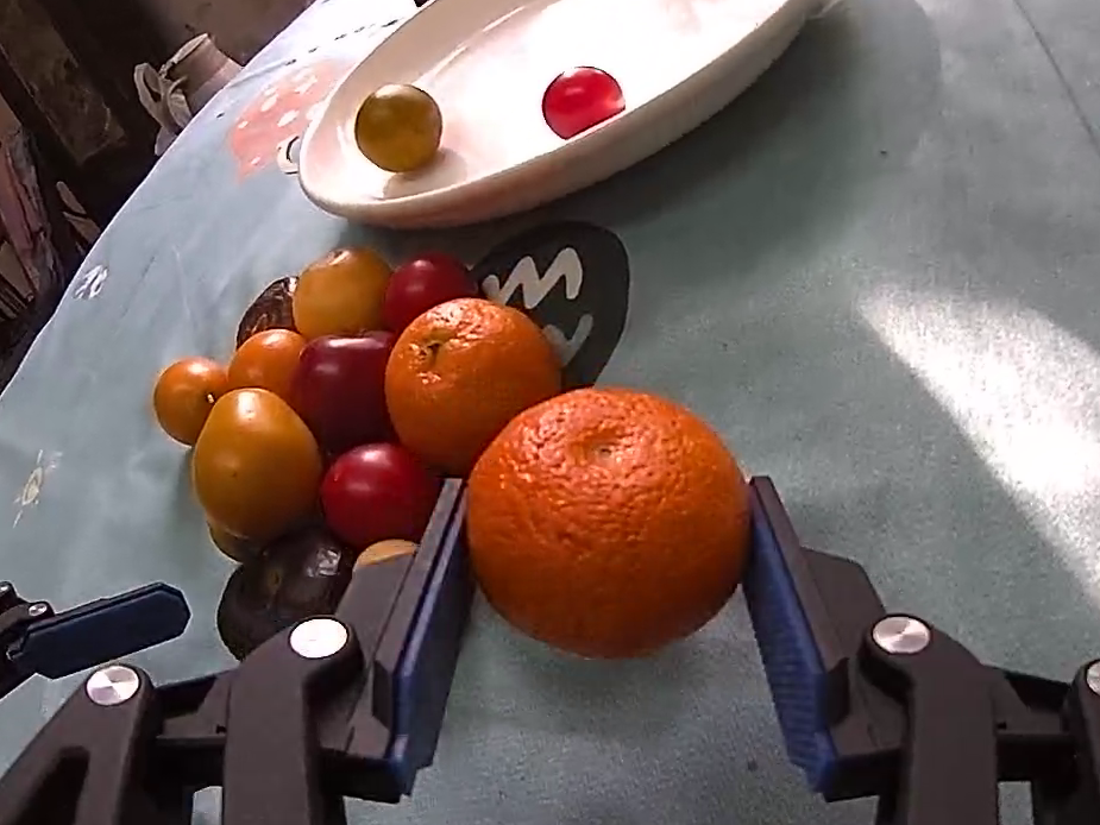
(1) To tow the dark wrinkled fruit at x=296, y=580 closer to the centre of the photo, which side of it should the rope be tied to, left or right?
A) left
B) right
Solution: B
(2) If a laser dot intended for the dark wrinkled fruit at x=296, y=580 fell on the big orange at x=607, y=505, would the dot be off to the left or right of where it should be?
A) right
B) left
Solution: A
